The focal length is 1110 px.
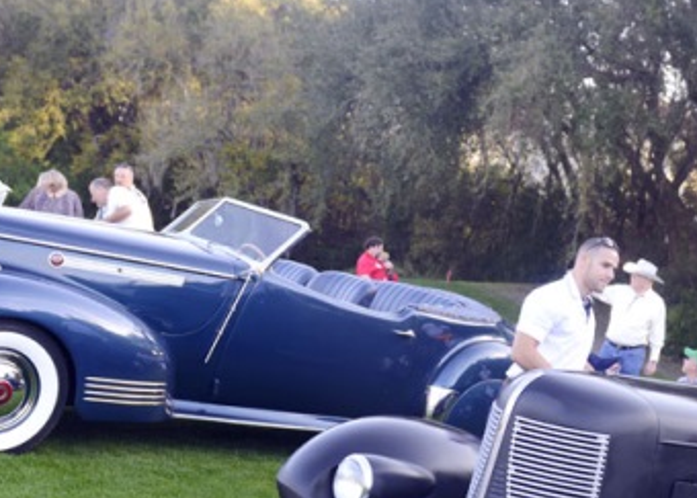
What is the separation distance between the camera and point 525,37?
19662 mm

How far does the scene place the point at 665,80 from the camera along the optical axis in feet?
68.8

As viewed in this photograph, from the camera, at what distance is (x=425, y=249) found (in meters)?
28.3

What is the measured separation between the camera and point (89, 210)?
91.2ft

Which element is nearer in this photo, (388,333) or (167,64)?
(388,333)

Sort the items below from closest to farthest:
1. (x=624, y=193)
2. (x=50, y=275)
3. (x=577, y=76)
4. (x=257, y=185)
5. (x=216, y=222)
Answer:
(x=50, y=275)
(x=216, y=222)
(x=577, y=76)
(x=624, y=193)
(x=257, y=185)

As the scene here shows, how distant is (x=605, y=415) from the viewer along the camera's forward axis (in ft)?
11.4

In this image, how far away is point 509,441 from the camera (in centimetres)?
362

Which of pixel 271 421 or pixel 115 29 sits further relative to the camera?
pixel 115 29

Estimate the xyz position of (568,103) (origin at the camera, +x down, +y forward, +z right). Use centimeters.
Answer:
(-259, 1980, 394)

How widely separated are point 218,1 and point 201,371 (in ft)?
85.3

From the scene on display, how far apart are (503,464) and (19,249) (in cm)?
378

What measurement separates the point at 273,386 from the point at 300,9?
2279 cm

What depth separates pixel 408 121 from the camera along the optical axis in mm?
21825

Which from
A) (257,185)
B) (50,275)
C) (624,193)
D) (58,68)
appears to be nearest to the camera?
(50,275)

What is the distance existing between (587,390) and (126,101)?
1180 inches

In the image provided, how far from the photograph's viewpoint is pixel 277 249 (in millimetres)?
7386

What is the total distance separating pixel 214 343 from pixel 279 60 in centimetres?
2162

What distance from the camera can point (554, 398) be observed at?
3602 millimetres

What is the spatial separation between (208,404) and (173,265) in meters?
0.88

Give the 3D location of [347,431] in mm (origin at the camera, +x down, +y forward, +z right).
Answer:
(723, 4380, -4)

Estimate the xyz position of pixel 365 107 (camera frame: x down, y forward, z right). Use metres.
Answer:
(-2.79, 22.70, 0.39)
